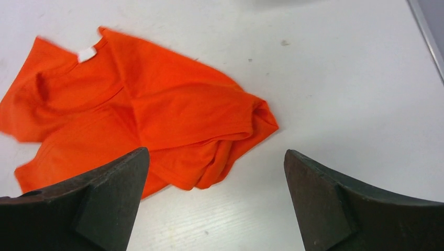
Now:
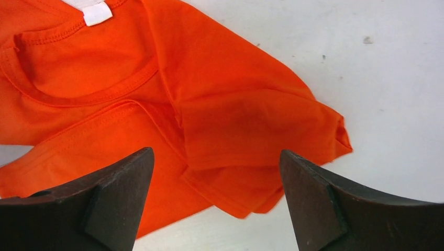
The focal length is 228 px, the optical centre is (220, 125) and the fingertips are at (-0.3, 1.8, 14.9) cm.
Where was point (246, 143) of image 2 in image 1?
[183, 126]
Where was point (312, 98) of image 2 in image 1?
[239, 90]
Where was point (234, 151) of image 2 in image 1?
[174, 133]
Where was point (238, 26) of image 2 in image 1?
[180, 48]
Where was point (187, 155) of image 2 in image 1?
[140, 140]
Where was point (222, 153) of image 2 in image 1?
[165, 136]
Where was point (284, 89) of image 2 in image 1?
[214, 86]
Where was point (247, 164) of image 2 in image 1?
[185, 144]
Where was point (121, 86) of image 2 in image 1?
[100, 97]
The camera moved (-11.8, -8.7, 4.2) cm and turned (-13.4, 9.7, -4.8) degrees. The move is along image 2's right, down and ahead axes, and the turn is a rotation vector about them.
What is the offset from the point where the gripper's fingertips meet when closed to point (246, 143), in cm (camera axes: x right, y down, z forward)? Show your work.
In image 1: (183, 126)
Lens distortion: small
Without the rotation = (183, 126) rotated by (13.4, -9.7, 4.8) degrees = (142, 65)
Parallax in x = 142 - 246 = -104 px
Pixels from centre = 142 - 220 = -78 px
Depth = (focal length * move right - pixels from centre * move ahead) / parallax = (228 * (-11.8) - (-78) * 4.2) / (-104) = (-2690.4 - (-327.6)) / (-104) = -2362.8 / (-104) = 22.7 cm
Right of the camera = (x - centre x) * depth / focal length = (246 - 220) * 22.7 / 228 = 2.6 cm
Down from the camera = (y - centre y) * depth / focal length = (143 - 125) * 22.7 / 228 = 1.8 cm
Offset = (right, down, depth) - fingertips = (2.6, 1.8, 22.7) - (-0.3, 1.8, 14.9) = (2.9, 0.0, 7.8) cm
Between the fingers? no
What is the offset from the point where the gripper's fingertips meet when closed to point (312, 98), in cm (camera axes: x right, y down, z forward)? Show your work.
In image 1: (239, 90)
Lens distortion: small
Without the rotation = (239, 90) rotated by (13.4, -9.7, 4.8) degrees = (206, 33)
Parallax in x = 206 - 312 = -106 px
Pixels from centre = 206 - 220 = -14 px
Depth = (focal length * move right - pixels from centre * move ahead) / parallax = (228 * (-11.8) - (-14) * 4.2) / (-106) = (-2690.4 - (-58.8)) / (-106) = -2631.6 / (-106) = 24.8 cm
Right of the camera = (x - centre x) * depth / focal length = (312 - 220) * 24.8 / 228 = 10.0 cm
Down from the camera = (y - centre y) * depth / focal length = (98 - 125) * 24.8 / 228 = -2.9 cm
Offset = (right, down, depth) - fingertips = (10.0, -2.9, 24.8) - (-0.3, 1.8, 14.9) = (10.3, -4.7, 9.9) cm
Between the fingers? no
